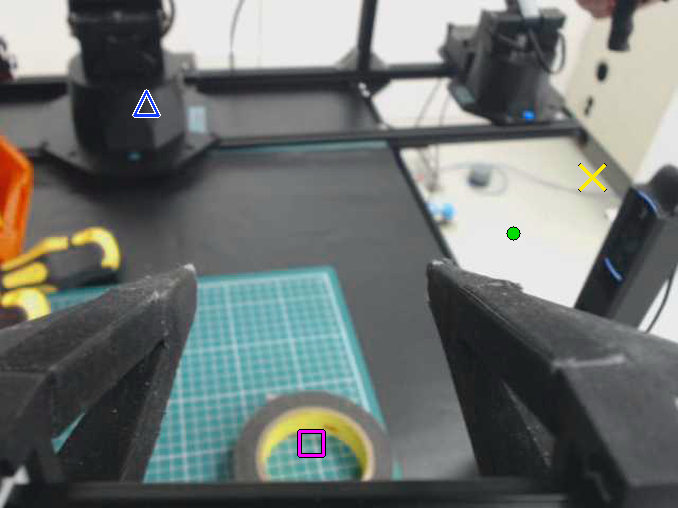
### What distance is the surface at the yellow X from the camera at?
The camera is 218.4 centimetres from the surface at the yellow X.

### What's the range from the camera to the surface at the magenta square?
That's 53.0 centimetres.

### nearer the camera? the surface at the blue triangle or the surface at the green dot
The surface at the blue triangle is in front.

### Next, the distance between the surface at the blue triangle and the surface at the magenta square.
Estimated: 40.8 centimetres.

